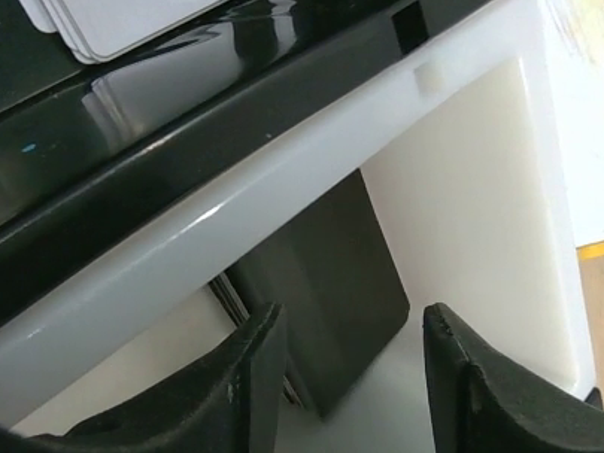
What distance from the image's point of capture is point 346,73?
0.095 metres

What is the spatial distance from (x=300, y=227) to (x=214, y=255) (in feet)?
0.296

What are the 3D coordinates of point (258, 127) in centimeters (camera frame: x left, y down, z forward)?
(0.6, -1.5, 8.9)

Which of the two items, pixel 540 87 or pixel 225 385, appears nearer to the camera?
pixel 225 385

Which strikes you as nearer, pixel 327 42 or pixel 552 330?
pixel 327 42

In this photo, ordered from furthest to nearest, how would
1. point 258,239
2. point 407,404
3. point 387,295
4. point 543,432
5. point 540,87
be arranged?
point 387,295
point 407,404
point 540,87
point 258,239
point 543,432

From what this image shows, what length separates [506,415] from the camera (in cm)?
7.4

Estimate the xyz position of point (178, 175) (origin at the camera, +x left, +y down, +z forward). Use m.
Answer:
(0.017, -0.007, 0.083)

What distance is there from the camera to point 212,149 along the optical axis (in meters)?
0.085

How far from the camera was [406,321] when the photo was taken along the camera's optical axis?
0.211 metres

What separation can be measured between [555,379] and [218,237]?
0.421ft

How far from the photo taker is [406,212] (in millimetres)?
178

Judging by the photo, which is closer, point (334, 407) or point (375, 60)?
point (375, 60)

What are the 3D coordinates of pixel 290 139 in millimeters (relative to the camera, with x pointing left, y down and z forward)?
(2, -13, 92)

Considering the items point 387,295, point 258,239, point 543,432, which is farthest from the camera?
point 387,295

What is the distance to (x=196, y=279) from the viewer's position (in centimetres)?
8.6

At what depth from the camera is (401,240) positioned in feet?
0.622

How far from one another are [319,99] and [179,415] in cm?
5.1

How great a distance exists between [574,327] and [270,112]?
11.3cm

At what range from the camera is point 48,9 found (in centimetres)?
13.3

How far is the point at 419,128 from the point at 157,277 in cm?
9.0

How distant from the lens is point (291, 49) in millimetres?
96

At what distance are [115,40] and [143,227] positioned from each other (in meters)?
0.076
